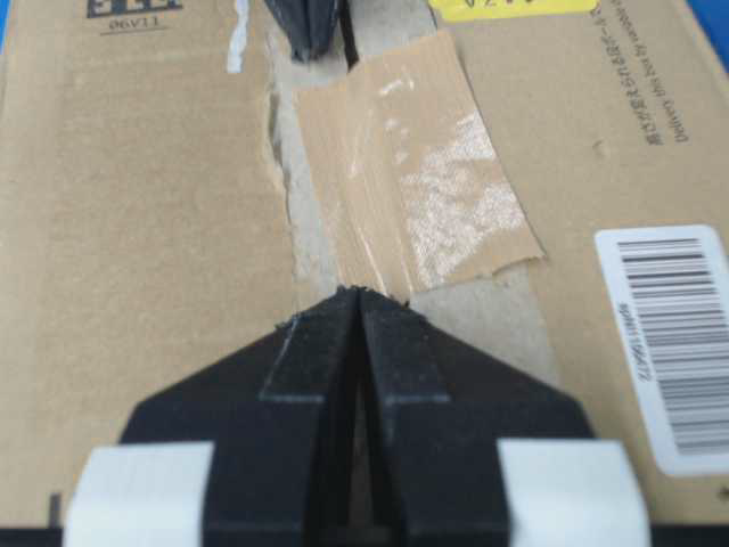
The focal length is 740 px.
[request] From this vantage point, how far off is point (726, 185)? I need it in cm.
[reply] 19
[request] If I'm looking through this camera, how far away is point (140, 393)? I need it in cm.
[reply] 17
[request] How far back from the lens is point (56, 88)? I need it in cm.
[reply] 22
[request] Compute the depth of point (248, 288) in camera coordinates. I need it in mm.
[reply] 178
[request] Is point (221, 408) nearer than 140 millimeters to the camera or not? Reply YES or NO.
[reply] YES
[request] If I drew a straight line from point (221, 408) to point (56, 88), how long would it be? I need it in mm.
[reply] 156
